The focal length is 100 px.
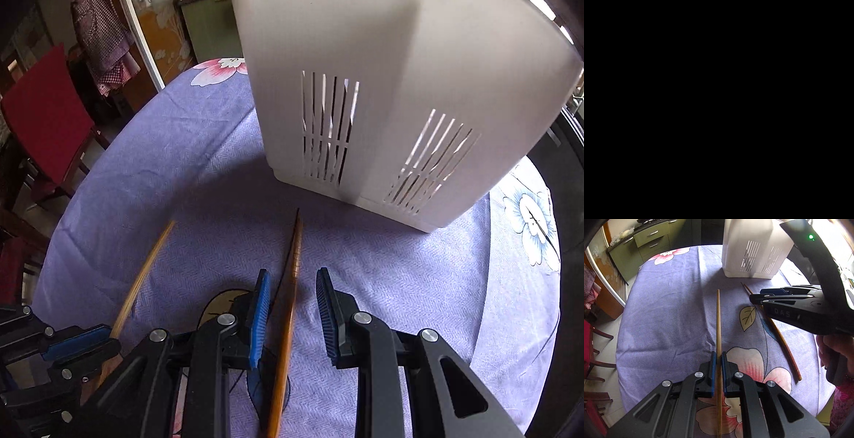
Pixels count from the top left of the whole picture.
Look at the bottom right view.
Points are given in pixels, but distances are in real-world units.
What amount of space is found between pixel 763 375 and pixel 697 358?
0.105m

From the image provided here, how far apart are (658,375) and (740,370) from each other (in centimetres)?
12.6

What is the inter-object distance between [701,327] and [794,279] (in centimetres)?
33.9

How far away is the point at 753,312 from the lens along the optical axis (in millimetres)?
180

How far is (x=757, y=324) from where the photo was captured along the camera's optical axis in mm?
172

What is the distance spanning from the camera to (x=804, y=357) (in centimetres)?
15.4

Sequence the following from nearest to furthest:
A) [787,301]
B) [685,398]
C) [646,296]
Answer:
[685,398]
[787,301]
[646,296]

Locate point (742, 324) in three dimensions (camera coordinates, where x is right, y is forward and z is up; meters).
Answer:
(0.041, 0.170, 0.009)

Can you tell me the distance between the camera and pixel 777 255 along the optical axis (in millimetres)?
147

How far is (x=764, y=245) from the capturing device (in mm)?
130

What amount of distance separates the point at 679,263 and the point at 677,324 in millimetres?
186

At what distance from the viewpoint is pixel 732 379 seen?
0.076 meters

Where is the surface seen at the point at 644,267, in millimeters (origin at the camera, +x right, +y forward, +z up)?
(-240, 225, 200)

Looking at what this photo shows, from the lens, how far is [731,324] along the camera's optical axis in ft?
0.549

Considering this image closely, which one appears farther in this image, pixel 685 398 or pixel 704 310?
pixel 704 310

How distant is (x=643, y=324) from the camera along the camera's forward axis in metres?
0.156

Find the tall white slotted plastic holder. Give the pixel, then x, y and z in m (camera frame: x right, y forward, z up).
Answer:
(752, 249), at (0.063, 0.140, 0.146)

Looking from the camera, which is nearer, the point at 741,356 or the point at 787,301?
the point at 787,301
